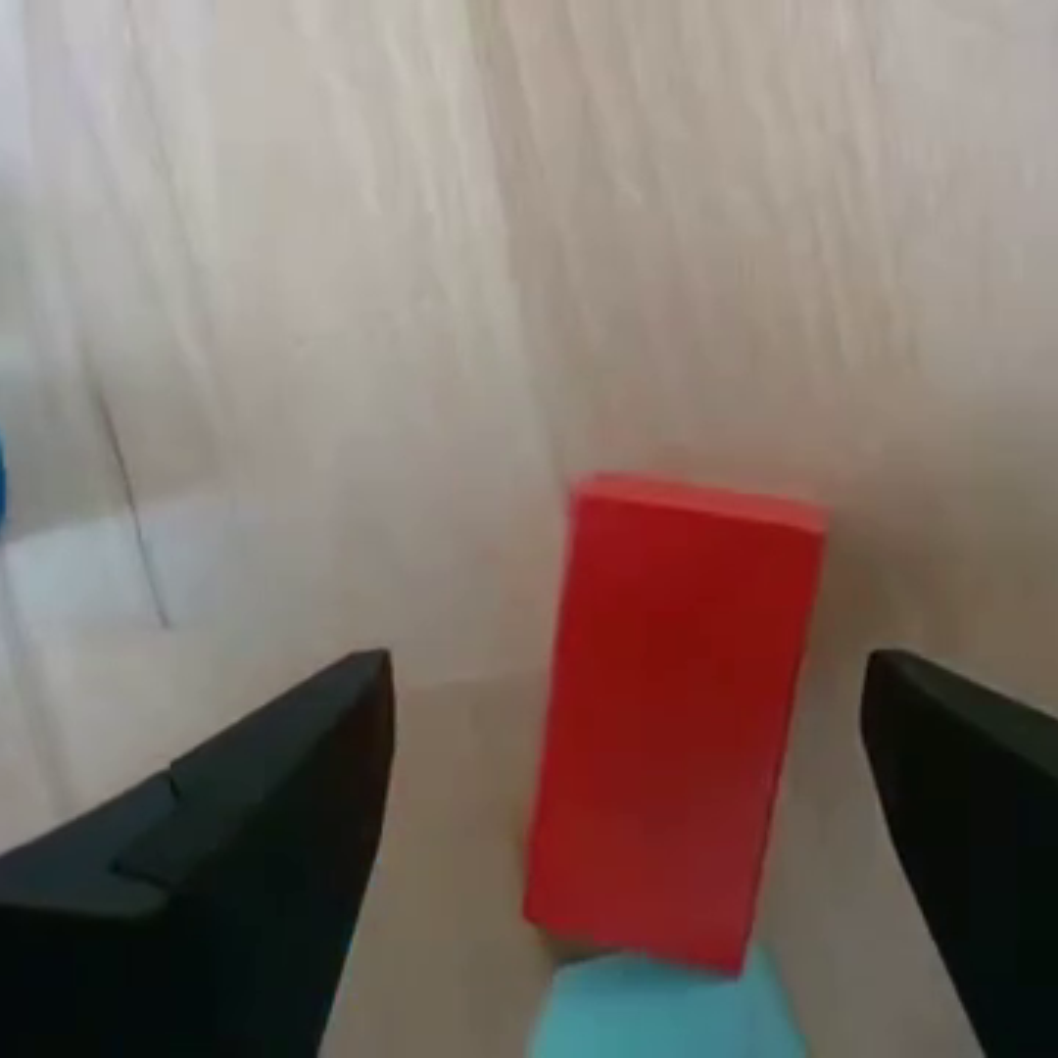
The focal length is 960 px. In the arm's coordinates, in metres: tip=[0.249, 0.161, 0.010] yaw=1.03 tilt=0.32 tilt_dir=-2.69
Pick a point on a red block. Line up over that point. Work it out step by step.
Red block: at (671, 721)
Where the gripper would land: (643, 665)
Gap right in the image ≈ 0.004 m
Gap up in the image ≈ -0.006 m
Image right, in the arm's axes = (cos(yaw), sin(yaw)) = (cos(1.03), sin(1.03)) = (0.515, 0.857)
Image up, in the arm's axes = (-sin(yaw), cos(yaw)) = (-0.857, 0.515)
Move = gap right × image right + gap up × image up = 0.004 × (0.515, 0.857) + (-0.006) × (-0.857, 0.515) = (0.007, 0.000) m
Goal = tip + move = (0.249, 0.161) + (0.007, 0.000) = (0.256, 0.161) m
Distance to move = √(0.007² + 0.000²) = 0.007 m
Lined up to begin with (within 0.02 m)? 0.007 < 0.02, so yes
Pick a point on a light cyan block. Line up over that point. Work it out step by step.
Light cyan block: at (653, 1012)
Where the gripper would land: (643, 665)
Gap right in the image ≈ 0.002 m
Gap up in the image ≈ -0.050 m
Image right, in the arm's axes = (cos(yaw), sin(yaw)) = (cos(1.03), sin(1.03)) = (0.515, 0.857)
Image up, in the arm's axes = (-sin(yaw), cos(yaw)) = (-0.857, 0.515)
Move = gap right × image right + gap up × image up = 0.002 × (0.515, 0.857) + (-0.050) × (-0.857, 0.515) = (0.044, -0.024) m
Goal = tip + move = (0.249, 0.161) + (0.044, -0.024) = (0.293, 0.137) m
Distance to move = √(0.044² + (-0.024)²) = 0.050 m
Lined up to begin with (within 0.02 m)? 0.050 ≥ 0.02, so no
